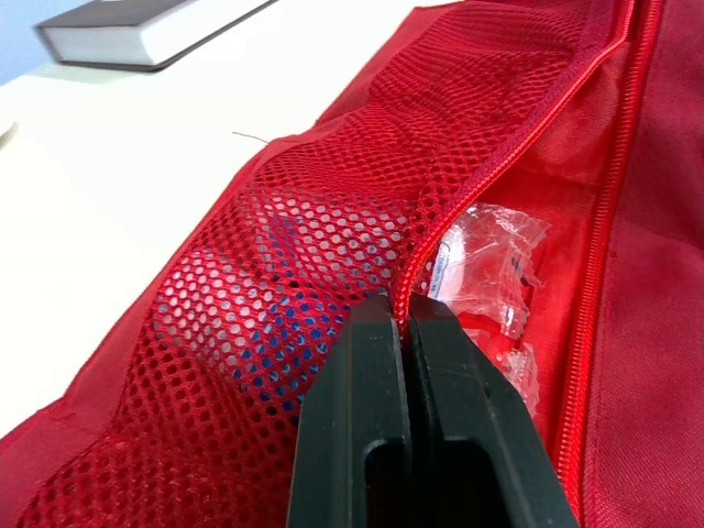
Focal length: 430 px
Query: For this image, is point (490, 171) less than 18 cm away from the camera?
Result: Yes.
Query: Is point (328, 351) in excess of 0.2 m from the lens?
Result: No.
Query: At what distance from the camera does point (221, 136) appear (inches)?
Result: About 10.3 in.
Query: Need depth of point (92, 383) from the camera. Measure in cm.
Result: About 11.1 cm.
